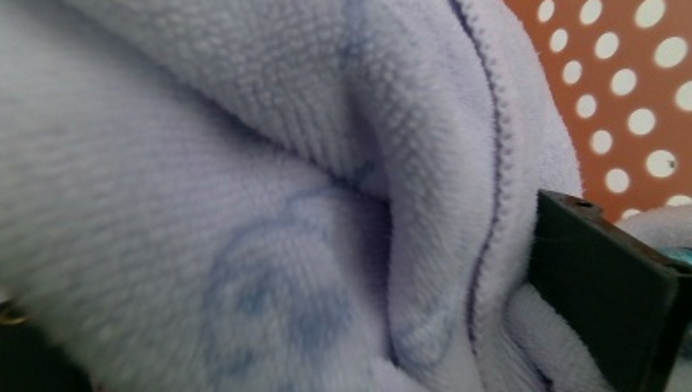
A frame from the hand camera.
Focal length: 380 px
point column 618, row 60 z distance from camera (cm) ... 13.7
farther target (point column 657, row 27, point column 572, row 92) ... point column 572, row 92
depth to point column 615, row 0 (cm) ... 13.7
point column 616, row 80 depth value (cm) ... 13.8
3D distance between point column 615, row 0 and point column 641, row 36 (cm) ... 1.8
measured distance point column 657, row 27 to point column 572, row 92 (cm) ... 3.2
point column 595, row 172 distance to camera (cm) ... 14.5
